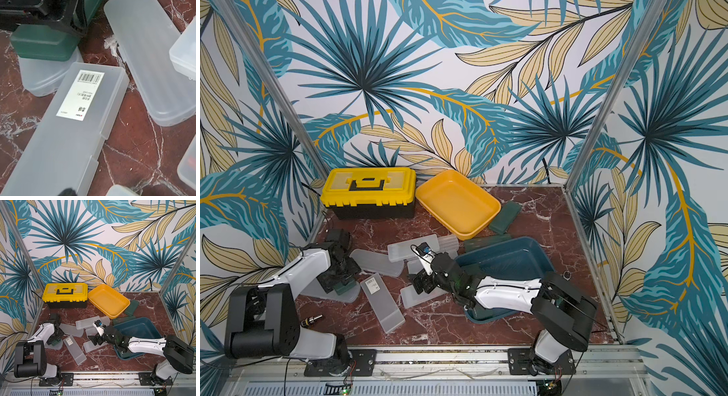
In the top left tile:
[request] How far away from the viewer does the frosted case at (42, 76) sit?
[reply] roughly 33.5 cm
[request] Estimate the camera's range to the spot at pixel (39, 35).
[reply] roughly 32.6 cm
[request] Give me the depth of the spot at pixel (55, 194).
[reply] roughly 24.1 cm
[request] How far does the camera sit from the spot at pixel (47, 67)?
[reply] roughly 33.9 cm
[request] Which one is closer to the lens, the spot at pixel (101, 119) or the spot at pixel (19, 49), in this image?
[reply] the spot at pixel (101, 119)
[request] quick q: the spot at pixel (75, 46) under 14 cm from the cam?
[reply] no
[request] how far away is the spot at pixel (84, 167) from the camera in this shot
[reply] roughly 24.2 cm
